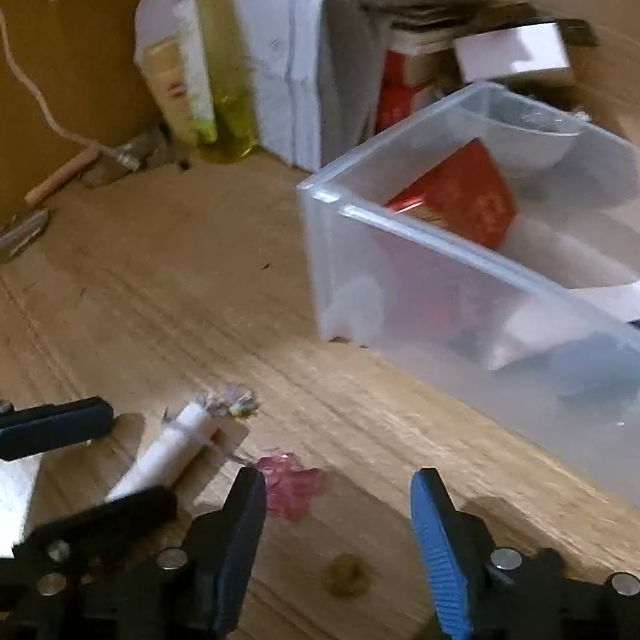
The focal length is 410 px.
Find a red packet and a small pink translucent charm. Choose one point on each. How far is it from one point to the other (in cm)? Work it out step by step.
Red packet: pixel (463, 194), depth: about 17.7 cm
Small pink translucent charm: pixel (292, 485), depth: about 14.5 cm
Offset across the image: about 14.7 cm
Depth offset = 17.7 - 14.5 = 3.2 cm
Straight-line distance = sqrt(offset across the image^2 + depth offset^2) = sqrt(14.7^2 + 3.2^2) = 15.0 cm
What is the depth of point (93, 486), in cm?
14.8
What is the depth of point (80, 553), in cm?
9.9
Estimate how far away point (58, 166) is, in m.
0.286
